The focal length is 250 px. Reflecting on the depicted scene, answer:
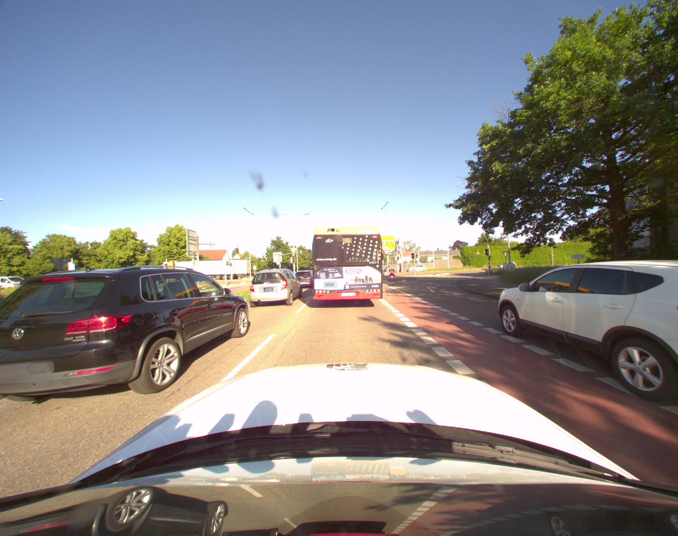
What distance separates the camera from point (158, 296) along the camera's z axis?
3706 millimetres

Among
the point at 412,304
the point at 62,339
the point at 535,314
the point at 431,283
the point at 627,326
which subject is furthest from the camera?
the point at 431,283

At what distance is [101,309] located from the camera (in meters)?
2.83

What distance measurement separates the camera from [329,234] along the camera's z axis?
9.23 meters

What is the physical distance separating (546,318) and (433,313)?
153 inches

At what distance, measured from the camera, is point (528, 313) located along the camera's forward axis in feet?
16.1

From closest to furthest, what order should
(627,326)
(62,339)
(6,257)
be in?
1. (62,339)
2. (627,326)
3. (6,257)

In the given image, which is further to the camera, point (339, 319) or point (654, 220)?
point (654, 220)

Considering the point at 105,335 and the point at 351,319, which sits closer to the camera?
the point at 105,335

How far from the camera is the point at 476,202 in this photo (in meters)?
12.8

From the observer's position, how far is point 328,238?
9.17 m

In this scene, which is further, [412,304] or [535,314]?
[412,304]

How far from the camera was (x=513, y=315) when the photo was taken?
5.39 metres

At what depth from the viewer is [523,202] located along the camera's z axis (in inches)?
599

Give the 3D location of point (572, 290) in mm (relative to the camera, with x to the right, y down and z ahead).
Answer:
(3602, 373, 3986)

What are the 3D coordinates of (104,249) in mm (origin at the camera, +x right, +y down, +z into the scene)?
(-50801, -3528, 53940)

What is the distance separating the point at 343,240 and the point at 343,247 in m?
0.24

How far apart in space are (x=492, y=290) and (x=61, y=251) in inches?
3092

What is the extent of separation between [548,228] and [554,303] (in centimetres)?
1509

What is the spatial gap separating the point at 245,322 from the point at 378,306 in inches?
200

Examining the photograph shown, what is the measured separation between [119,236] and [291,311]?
214 ft

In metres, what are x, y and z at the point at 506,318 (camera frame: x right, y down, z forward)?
(3.63, 1.14, 5.65)

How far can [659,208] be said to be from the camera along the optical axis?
1370 cm
